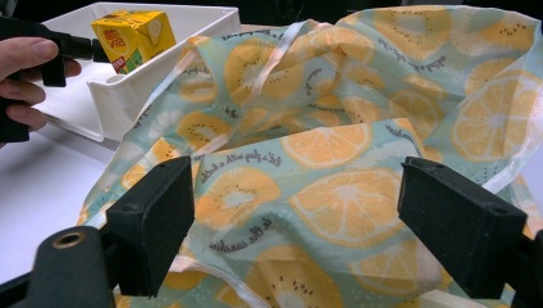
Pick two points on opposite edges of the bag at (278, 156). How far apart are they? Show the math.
Real size ~ 25.9 cm
Edge pixels: (114, 156), (530, 156)
Size in the image = 530 - 114 = 416 px
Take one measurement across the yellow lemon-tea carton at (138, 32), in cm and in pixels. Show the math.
Real size ~ 7.2 cm
Edge pixels: (104, 50), (167, 17)
Size in the image = sqrt((167 - 104)**2 + (50 - 17)**2) = 71 px
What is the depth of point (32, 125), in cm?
27.2
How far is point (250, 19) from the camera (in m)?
1.541
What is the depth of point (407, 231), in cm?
9.9
